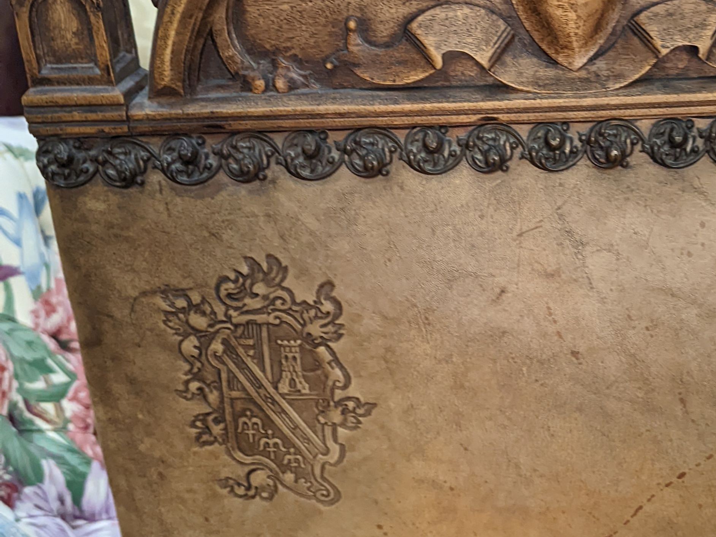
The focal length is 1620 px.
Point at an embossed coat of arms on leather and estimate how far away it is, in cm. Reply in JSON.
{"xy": [265, 381], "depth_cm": 79.6}
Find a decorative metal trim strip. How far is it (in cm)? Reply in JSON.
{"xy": [559, 145], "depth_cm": 75.7}
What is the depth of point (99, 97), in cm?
73.6
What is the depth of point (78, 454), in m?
1.17
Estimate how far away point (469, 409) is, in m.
0.81
